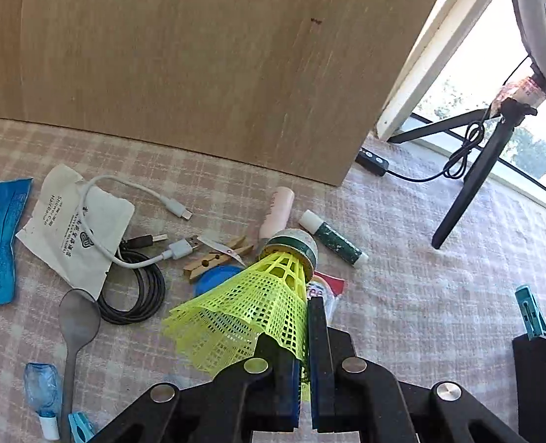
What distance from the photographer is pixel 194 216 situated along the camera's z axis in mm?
243

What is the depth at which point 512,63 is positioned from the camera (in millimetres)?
295

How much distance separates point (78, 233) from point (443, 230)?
0.334 m

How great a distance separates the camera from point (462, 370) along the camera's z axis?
0.728 ft

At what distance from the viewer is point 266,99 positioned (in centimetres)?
23.7

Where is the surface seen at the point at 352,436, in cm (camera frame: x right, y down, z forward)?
(5.4, 15.9, 17.6)

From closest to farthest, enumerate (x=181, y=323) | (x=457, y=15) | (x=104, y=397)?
(x=181, y=323), (x=104, y=397), (x=457, y=15)

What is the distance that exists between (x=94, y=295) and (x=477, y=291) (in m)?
0.367

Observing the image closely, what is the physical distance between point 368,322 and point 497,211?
0.314m

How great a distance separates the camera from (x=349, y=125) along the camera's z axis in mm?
249

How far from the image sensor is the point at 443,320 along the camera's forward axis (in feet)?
0.809

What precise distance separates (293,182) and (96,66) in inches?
8.69

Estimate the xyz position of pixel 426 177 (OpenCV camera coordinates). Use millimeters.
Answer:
(198, -59, 354)

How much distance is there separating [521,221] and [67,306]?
0.601 meters

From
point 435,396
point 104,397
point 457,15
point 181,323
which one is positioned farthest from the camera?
point 457,15

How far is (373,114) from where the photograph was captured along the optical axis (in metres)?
0.239

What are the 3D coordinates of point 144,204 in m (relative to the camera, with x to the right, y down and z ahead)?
(-0.107, -0.014, 0.236)

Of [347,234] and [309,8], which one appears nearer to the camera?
[309,8]

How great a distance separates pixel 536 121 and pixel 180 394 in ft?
1.925

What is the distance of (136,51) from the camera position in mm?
204

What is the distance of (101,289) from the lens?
0.592 ft

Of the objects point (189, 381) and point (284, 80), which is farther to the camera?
point (284, 80)
